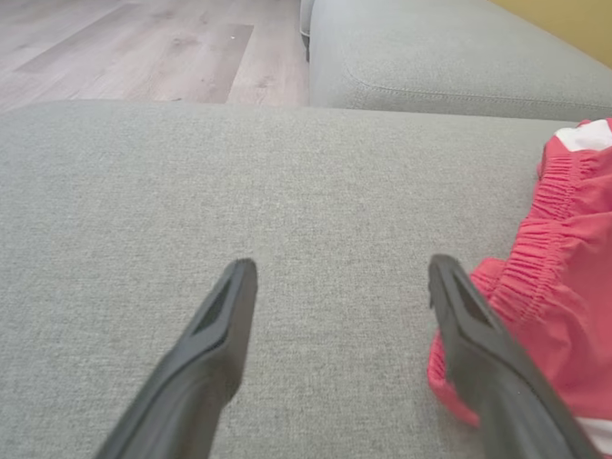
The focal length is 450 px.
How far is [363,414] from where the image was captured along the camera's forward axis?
18.7cm

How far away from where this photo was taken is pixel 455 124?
0.44m

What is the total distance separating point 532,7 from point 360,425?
1.42 meters

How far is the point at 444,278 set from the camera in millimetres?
94

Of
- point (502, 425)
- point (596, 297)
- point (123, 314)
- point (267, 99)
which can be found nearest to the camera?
point (502, 425)

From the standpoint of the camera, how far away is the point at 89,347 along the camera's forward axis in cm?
20.9

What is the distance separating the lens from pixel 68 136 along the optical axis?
0.38 meters

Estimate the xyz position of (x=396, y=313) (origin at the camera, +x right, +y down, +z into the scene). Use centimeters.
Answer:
(4.7, 4.3, 22.7)

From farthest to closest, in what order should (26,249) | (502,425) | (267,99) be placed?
(267,99) → (26,249) → (502,425)

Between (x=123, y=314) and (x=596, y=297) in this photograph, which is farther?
(x=123, y=314)

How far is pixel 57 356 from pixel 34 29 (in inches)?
91.02

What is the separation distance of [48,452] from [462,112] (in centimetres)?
66.4

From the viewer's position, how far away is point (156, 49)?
1.88 metres

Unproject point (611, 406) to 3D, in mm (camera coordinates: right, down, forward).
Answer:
(130, 76, 177)

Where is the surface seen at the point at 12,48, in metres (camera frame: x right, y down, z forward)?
(-1.143, -0.707, 1.783)

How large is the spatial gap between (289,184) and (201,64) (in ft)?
5.25

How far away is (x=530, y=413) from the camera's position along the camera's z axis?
0.06 meters

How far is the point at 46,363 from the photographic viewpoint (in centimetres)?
20.3

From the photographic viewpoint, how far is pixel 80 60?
1.72m

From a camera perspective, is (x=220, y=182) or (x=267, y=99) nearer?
(x=220, y=182)

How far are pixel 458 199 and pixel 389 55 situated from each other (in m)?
0.49

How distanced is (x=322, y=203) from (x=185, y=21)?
92.99 inches

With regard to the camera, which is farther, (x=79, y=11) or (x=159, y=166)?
(x=79, y=11)
